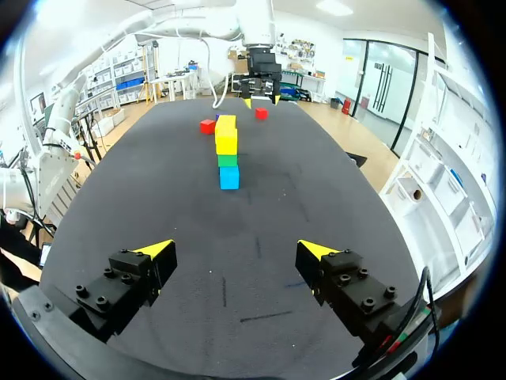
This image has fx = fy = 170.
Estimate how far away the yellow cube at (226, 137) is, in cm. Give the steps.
Physical size ≈ 3.7 cm
Edges: (226, 129), (226, 154)
Size in the image = 154 - 129 = 25 px
Distance = focal length * physical size / size in the image = 170 * 3.7 / 25 = 25.2 cm
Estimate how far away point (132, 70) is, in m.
2.90
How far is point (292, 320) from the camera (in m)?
0.13
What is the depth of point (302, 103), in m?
3.62
